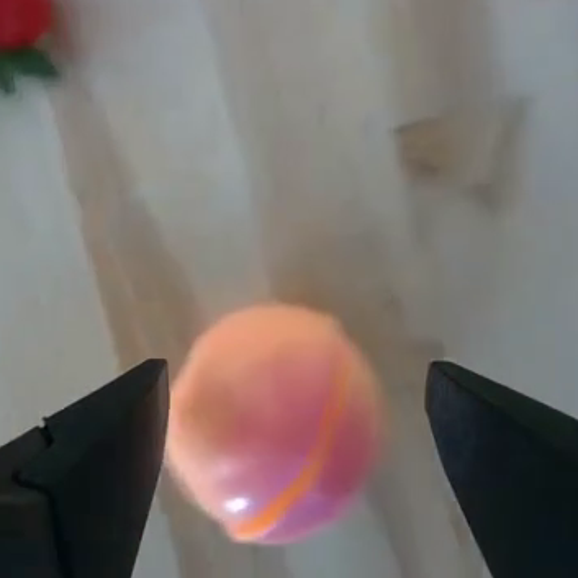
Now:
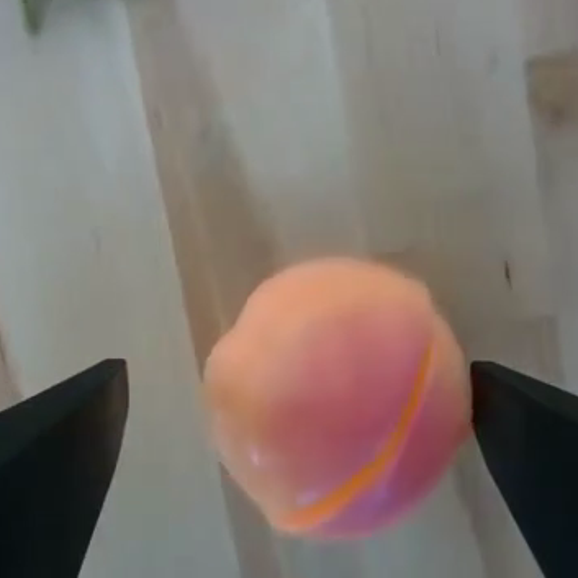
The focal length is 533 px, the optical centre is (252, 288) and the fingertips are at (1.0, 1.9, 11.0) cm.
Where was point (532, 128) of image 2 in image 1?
[404, 183]
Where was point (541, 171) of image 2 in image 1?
[414, 217]
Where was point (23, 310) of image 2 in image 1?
out of view
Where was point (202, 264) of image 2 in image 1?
[128, 313]
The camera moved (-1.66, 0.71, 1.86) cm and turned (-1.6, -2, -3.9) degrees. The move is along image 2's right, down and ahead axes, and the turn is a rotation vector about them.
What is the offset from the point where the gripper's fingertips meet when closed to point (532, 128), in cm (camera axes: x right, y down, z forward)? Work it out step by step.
Match in image 1: (404, 183)
Lens distortion: small
Corrected for the turn = (404, 183) rotated by (1.6, 2, 3.9) degrees = (433, 178)
Disparity in x = 433 − 532 = -99 px
Pixels from centre = 433 − 252 = 181 px
Depth = (focal length × move right − pixels from centre × move ahead) ÷ disparity = (533 × (-1.66) − 181 × 1.86) ÷ (-99) = (-884.78 − 336.66) ÷ (-99) = -1221.44 ÷ (-99) = 12.3 cm
Right of the camera = (x − centre x) × depth ÷ focal length = (532 − 252) × 12.3 ÷ 533 = 6.5 cm
Down from the camera = (y − centre y) × depth ÷ focal length = (128 − 288) × 12.3 ÷ 533 = -3.7 cm
Offset = (right, down, depth) − fingertips = (6.5, -3.7, 12.3) − (1.0, 1.9, 11.0) = (5.5, -5.6, 1.3) cm
Between the fingers? no
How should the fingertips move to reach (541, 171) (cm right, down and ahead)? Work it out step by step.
Match in image 1: (414, 217)
Lens distortion: small
Corrected for the turn = (414, 217) rotated by (1.6, 2, 3.9) degrees = (440, 213)
Disparity in x = 440 − 541 = -101 px
Pixels from centre = 440 − 252 = 188 px
Depth = (focal length × move right − pixels from centre × move ahead) ÷ disparity = (533 × (-1.66) − 188 × 1.86) ÷ (-101) = (-884.78 − 349.68) ÷ (-101) = -1234.46 ÷ (-101) = 12.2 cm
Right of the camera = (x − centre x) × depth ÷ focal length = (541 − 252) × 12.2 ÷ 533 = 6.6 cm
Down from the camera = (y − centre y) × depth ÷ focal length = (171 − 288) × 12.2 ÷ 533 = -2.7 cm
Offset = (right, down, depth) − fingertips = (6.6, -2.7, 12.2) − (1.0, 1.9, 11.0) = (5.6, -4.6, 1.2) cm
Between the fingers? no
